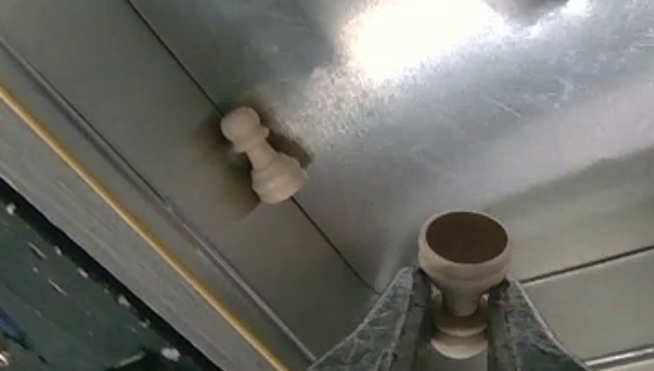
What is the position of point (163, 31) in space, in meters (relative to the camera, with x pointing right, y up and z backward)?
(-0.044, 0.042, -0.230)

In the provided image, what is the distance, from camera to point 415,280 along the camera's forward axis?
13.5cm

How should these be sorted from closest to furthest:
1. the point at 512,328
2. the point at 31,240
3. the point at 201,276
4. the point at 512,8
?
1. the point at 512,328
2. the point at 512,8
3. the point at 201,276
4. the point at 31,240

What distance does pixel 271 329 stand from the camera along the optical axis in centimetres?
22.6

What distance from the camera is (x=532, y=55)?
7.81 inches

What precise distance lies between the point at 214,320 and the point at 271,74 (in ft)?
0.42

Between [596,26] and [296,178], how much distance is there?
9.4 centimetres

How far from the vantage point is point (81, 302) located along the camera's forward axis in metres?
0.34

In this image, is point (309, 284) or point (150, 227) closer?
point (150, 227)

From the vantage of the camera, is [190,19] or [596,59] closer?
[596,59]

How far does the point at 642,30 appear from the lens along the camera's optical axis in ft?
0.60

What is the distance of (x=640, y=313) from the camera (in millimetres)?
206

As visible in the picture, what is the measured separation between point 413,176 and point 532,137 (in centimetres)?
3.9

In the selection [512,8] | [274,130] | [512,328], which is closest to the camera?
[512,328]

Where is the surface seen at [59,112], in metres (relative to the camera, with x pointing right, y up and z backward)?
(-0.061, 0.017, -0.198)

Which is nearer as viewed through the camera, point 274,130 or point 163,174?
point 163,174

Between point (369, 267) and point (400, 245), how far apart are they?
0.02 meters

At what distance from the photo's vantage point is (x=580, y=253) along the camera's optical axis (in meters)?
0.23

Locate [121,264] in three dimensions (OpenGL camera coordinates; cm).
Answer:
(-7.5, -3.0, -31.4)

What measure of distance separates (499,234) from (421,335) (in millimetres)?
34

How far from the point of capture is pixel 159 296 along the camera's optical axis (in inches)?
12.62

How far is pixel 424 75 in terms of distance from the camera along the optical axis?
212 millimetres

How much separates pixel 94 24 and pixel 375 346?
0.470 ft
